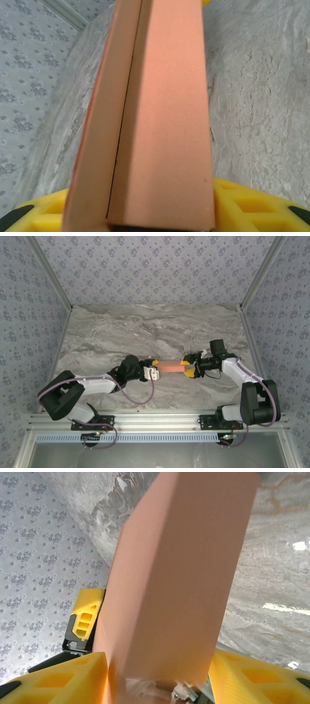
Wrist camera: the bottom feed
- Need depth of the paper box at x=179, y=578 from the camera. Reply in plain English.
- The estimated depth of the paper box at x=179, y=578 from the camera is 77 millimetres.
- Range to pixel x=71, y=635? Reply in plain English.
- Seen from the camera, pixel x=71, y=635 lies at a depth of 211 millimetres.
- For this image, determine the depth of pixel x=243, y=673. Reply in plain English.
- Measured from the camera, pixel x=243, y=673 is 68 millimetres away.
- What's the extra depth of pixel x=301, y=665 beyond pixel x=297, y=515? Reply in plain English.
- The depth gap between pixel x=297, y=515 and the farther pixel x=301, y=665 is 84 millimetres.
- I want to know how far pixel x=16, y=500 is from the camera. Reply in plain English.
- Pixel x=16, y=500 appears at a camera distance of 671 millimetres.
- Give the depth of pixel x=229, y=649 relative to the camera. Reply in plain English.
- Pixel x=229, y=649 appears at a camera distance of 312 millimetres.
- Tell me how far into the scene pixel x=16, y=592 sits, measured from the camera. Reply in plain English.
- Looking through the camera, pixel x=16, y=592 is about 683 millimetres away.
